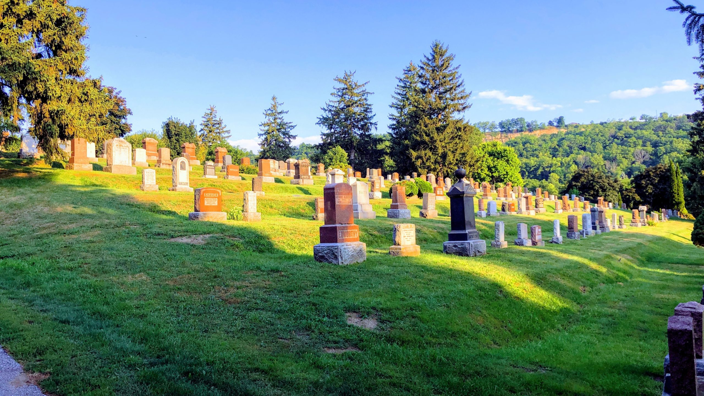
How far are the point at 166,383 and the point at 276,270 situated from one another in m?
4.85

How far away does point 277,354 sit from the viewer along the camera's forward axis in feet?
18.7

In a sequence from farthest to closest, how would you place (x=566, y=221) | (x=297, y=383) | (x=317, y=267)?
(x=566, y=221)
(x=317, y=267)
(x=297, y=383)

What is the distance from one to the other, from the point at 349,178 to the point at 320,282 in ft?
67.7

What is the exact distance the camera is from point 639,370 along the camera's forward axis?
6344 millimetres

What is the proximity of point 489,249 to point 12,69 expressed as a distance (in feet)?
64.9

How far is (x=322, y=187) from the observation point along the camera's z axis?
32.8m

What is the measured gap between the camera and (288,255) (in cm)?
1166

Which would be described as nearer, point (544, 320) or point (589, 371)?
point (589, 371)

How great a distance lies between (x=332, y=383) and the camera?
508 cm

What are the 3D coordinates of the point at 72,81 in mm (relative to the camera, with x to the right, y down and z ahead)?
(-15234, -6368, 24141)

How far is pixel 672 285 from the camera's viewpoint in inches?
523

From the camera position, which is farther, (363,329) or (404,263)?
(404,263)

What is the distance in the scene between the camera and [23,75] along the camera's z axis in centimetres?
1858

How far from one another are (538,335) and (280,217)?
13.5 meters

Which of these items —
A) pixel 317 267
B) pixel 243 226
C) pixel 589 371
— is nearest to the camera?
pixel 589 371

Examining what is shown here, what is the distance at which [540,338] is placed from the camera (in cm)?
792

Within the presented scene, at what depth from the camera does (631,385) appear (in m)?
5.77

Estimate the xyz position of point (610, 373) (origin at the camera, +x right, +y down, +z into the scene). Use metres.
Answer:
(3.65, 2.48, 6.26)

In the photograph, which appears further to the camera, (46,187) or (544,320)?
(46,187)

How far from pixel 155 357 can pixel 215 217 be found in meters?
10.8

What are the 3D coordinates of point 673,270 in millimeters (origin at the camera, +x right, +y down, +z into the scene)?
(12161, 2727, 16719)

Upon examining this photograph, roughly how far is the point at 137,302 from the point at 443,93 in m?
56.7
